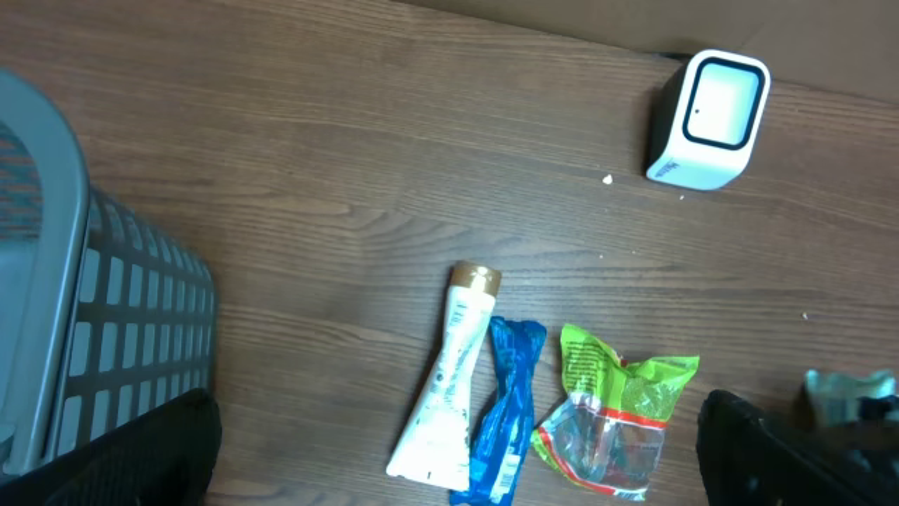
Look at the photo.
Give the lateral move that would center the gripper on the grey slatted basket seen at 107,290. Left by 7.3 inches
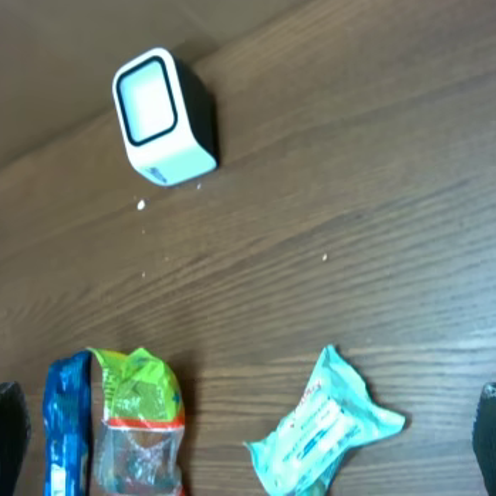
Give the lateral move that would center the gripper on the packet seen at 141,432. Left by 4.0 inches
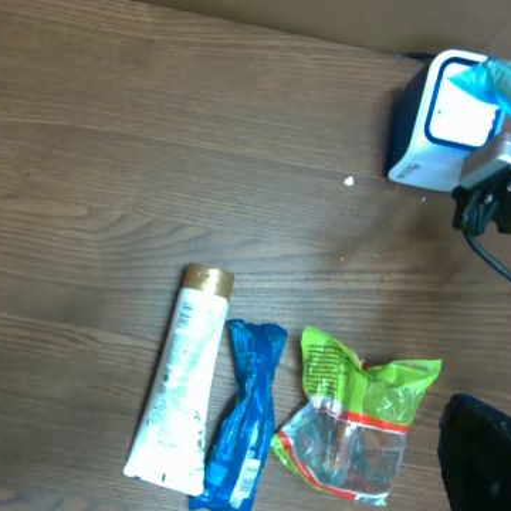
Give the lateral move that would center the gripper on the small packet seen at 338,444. Right by 5.3 inches
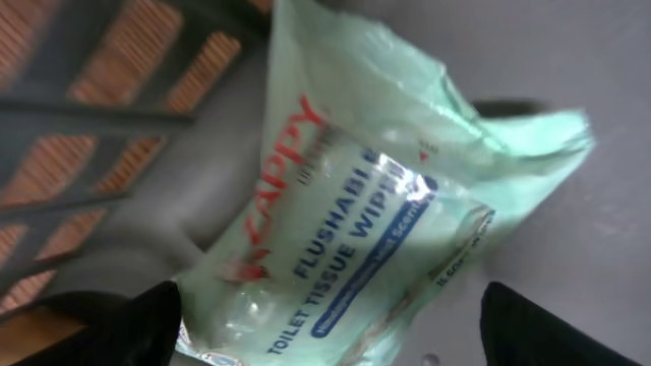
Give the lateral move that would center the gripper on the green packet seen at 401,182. Right by 0.7 inches
